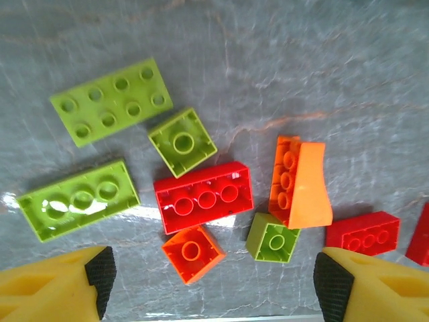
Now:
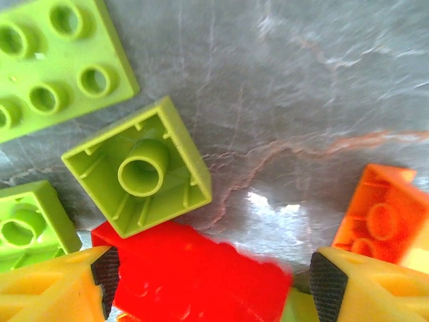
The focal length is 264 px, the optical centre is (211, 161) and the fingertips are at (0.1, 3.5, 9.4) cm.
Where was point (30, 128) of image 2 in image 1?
[125, 125]
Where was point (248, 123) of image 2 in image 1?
[224, 118]
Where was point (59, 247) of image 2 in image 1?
[132, 197]
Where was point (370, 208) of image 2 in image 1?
[284, 157]
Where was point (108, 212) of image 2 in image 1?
[169, 164]
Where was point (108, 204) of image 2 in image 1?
[168, 160]
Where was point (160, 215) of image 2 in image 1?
[194, 162]
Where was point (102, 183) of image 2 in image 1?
[163, 151]
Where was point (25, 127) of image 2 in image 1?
[123, 124]
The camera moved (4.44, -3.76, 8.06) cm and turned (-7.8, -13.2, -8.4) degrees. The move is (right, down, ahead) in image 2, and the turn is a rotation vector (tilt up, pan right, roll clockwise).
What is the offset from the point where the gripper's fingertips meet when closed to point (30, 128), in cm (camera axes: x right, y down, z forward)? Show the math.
Same point in image 1: (125, 125)
Lens distortion: small
With the camera's turn undone = (125, 125) rotated by (7.8, 13.2, 8.4) degrees = (196, 82)
Parallax in x = 196 - 30 = 166 px
Pixels from centre = 196 - 211 = -15 px
Depth = (focal length * move right - pixels from centre * move ahead) / parallax = (264 * 4.44 - (-15) * 8.06) / 166 = (1172.16 - (-120.9)) / 166 = 1293.06 / 166 = 7.8 cm
Right of the camera = (x - centre x) * depth / focal length = (30 - 211) * 7.8 / 264 = -5.3 cm
Down from the camera = (y - centre y) * depth / focal length = (128 - 161) * 7.8 / 264 = -1.0 cm
From the fingertips = (right, down, depth) - fingertips = (-5.3, -1.0, 7.8) - (0.1, 3.5, 9.4) = (-5.4, -4.5, -1.6) cm
Would closing now pinch that exact spot? no
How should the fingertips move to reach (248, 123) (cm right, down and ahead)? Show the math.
Same point in image 1: (224, 118)
Lens distortion: small
With the camera's turn undone = (224, 118) rotated by (7.8, 13.2, 8.4) degrees = (298, 85)
Parallax in x = 298 - 248 = 50 px
Pixels from centre = 298 - 211 = 87 px
Depth = (focal length * move right - pixels from centre * move ahead) / parallax = (264 * 4.44 - 87 * 8.06) / 50 = (1172.16 - 701.22) / 50 = 470.94 / 50 = 9.4 cm
Right of the camera = (x - centre x) * depth / focal length = (248 - 211) * 9.4 / 264 = 1.3 cm
Down from the camera = (y - centre y) * depth / focal length = (123 - 161) * 9.4 / 264 = -1.4 cm
From the fingertips = (right, down, depth) - fingertips = (1.3, -1.4, 9.4) - (0.1, 3.5, 9.4) = (1.2, -4.9, 0.0) cm
Would closing now pinch that exact spot? no
